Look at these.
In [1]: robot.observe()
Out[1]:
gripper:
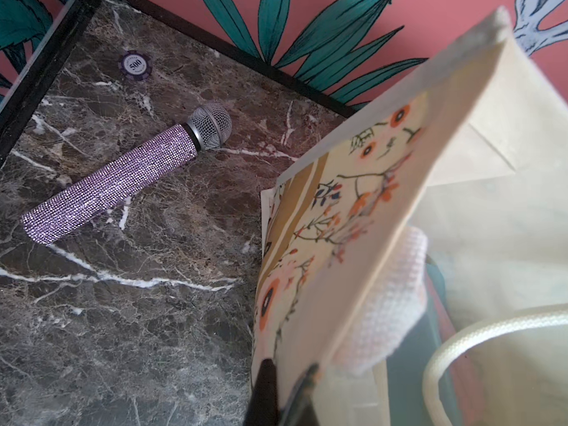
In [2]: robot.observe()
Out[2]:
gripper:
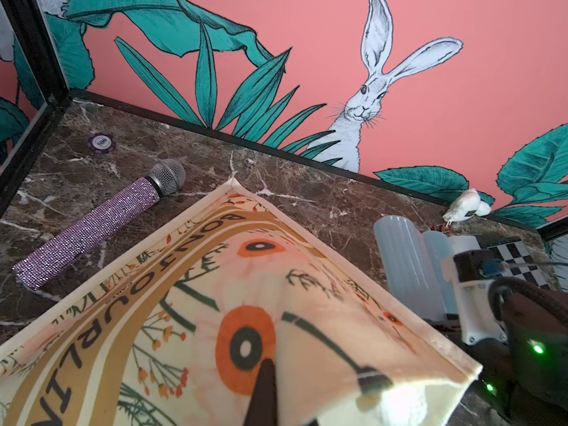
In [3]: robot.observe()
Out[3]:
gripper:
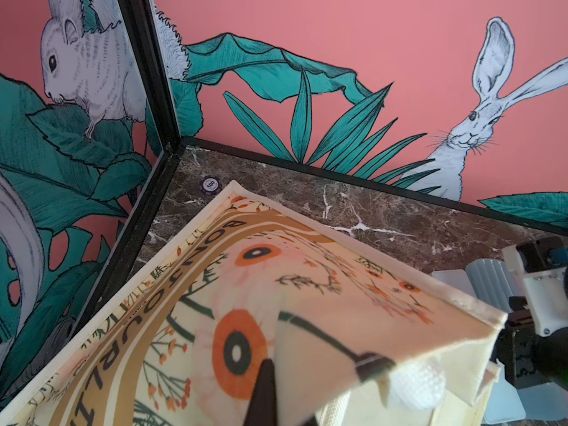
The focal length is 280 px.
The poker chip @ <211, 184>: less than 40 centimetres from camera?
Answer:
no
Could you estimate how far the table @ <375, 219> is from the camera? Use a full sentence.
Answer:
The z-distance from the camera to the table @ <375, 219> is 52.9 centimetres.
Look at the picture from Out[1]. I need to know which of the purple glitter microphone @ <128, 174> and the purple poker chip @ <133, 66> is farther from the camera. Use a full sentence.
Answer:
Seen from the camera, of the purple glitter microphone @ <128, 174> and the purple poker chip @ <133, 66> the further one is the purple poker chip.
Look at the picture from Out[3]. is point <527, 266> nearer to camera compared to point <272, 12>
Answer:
yes
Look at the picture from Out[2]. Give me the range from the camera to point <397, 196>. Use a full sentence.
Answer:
Along the camera's viewing axis, point <397, 196> is 63.9 centimetres out.
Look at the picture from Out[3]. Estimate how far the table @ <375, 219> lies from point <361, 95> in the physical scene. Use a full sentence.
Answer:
The Euclidean distance from point <361, 95> to the table @ <375, 219> measures 20.7 centimetres.
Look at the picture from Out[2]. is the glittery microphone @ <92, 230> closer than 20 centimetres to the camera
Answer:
no
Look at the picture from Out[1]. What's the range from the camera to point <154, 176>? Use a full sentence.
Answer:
From where the picture was taken, point <154, 176> is about 32.5 centimetres away.
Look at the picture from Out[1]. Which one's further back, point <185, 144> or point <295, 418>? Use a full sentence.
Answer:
For point <185, 144> versus point <295, 418>, the deeper object is point <185, 144>.
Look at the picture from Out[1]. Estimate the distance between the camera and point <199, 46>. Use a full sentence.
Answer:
Point <199, 46> is at a depth of 40.2 centimetres.
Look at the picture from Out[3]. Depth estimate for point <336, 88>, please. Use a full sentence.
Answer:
The picture puts point <336, 88> at a depth of 44.9 centimetres.
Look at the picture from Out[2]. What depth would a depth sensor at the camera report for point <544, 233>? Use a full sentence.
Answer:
Point <544, 233> sits 79.0 centimetres from the camera.
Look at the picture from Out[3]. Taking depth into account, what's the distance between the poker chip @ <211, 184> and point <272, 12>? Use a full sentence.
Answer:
The Euclidean distance from the poker chip @ <211, 184> to point <272, 12> measures 27.2 centimetres.
